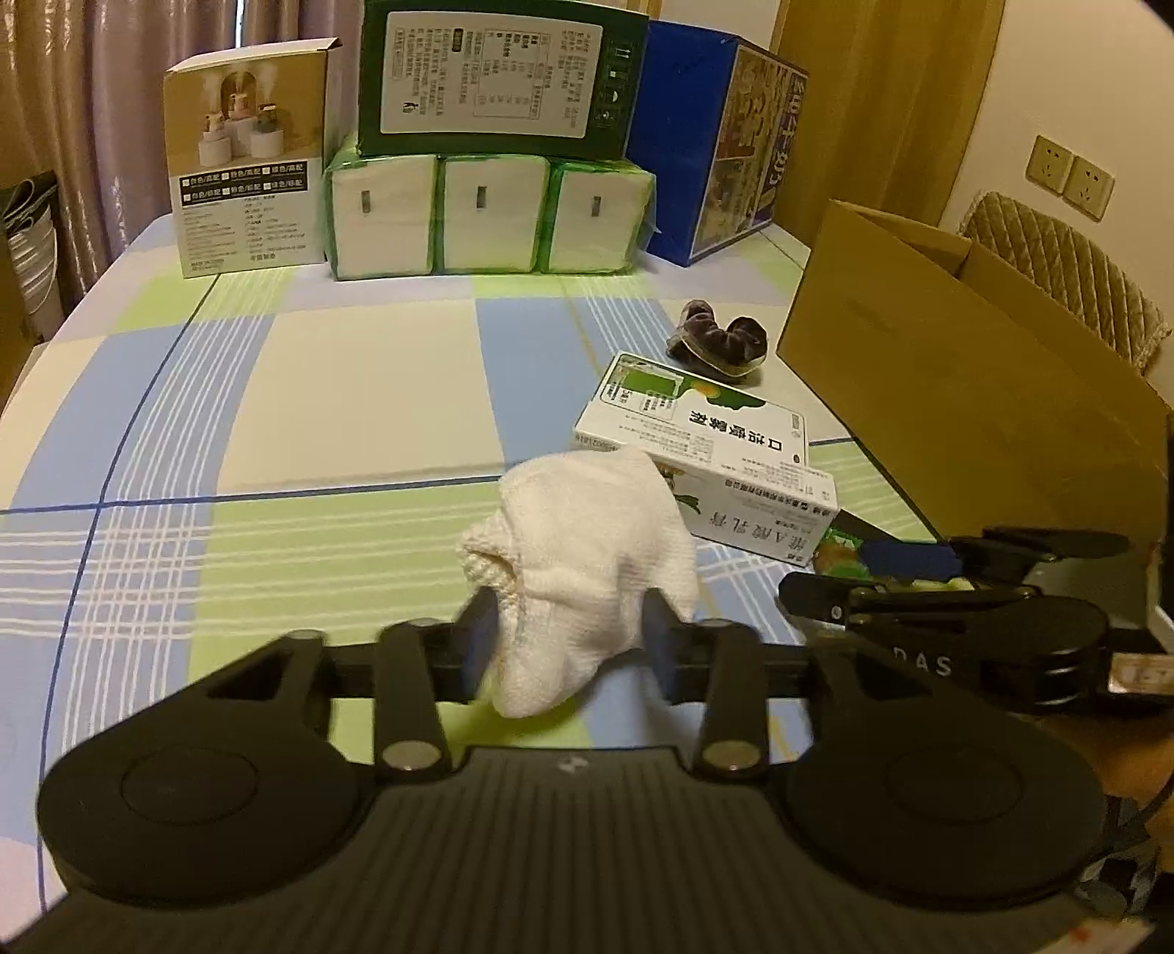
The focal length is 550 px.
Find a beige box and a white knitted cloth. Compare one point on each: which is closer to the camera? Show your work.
Beige box: at (250, 133), depth ≈ 29.9 cm
White knitted cloth: at (585, 531), depth ≈ 16.5 cm
Comparison: 16.5 < 29.9
Answer: white knitted cloth
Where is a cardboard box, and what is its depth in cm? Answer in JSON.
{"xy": [988, 402], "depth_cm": 22.8}
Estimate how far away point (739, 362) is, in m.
0.334
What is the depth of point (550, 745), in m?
0.175
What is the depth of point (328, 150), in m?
0.342
